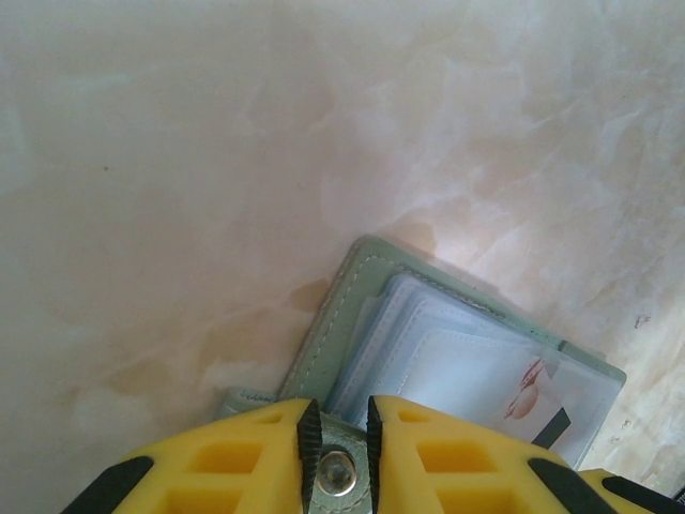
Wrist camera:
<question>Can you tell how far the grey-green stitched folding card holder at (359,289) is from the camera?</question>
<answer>I'd estimate 3.7 in.</answer>
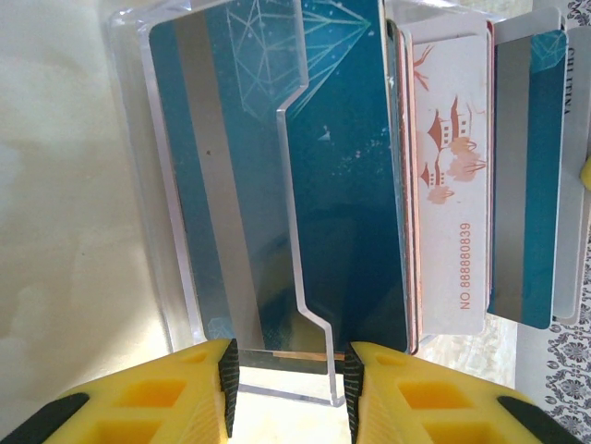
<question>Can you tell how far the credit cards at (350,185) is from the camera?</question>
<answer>I'd estimate 3.1 in.</answer>
